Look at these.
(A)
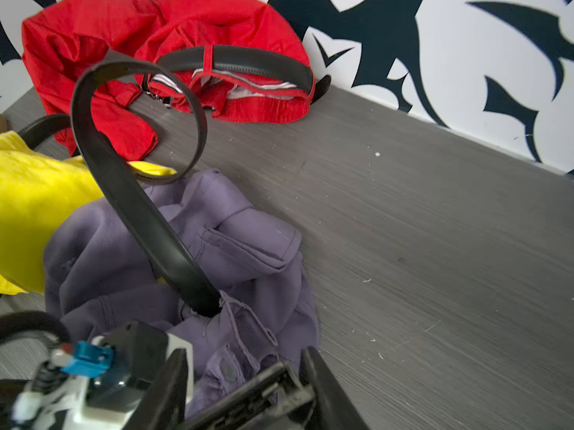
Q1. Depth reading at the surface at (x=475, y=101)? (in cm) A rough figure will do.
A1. 49 cm

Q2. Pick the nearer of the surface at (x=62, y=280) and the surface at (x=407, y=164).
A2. the surface at (x=62, y=280)

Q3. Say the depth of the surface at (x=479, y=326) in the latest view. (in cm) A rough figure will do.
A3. 38 cm

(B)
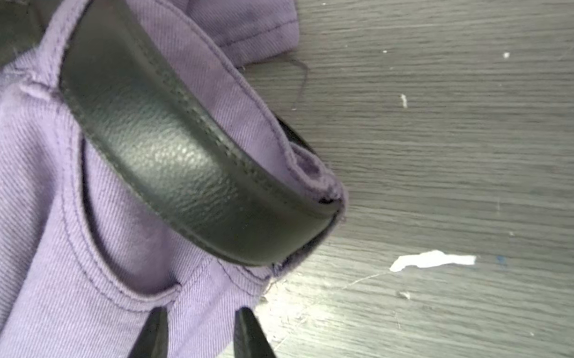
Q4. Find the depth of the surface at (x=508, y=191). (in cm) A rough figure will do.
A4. 16 cm

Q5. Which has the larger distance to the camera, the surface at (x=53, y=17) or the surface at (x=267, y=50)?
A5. the surface at (x=267, y=50)

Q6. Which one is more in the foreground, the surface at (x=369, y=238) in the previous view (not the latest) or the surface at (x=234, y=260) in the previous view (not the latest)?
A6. the surface at (x=234, y=260) in the previous view (not the latest)

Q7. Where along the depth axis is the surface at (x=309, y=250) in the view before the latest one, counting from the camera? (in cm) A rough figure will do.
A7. 40 cm

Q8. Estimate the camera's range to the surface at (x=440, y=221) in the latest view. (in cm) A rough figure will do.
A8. 17 cm

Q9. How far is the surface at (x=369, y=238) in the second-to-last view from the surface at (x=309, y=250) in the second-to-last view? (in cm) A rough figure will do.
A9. 9 cm

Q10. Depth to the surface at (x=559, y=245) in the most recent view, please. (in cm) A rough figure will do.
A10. 16 cm

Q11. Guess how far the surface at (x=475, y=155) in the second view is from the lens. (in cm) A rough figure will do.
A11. 16 cm

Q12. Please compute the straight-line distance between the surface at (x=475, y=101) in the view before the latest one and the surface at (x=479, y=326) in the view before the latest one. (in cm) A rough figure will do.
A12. 33 cm

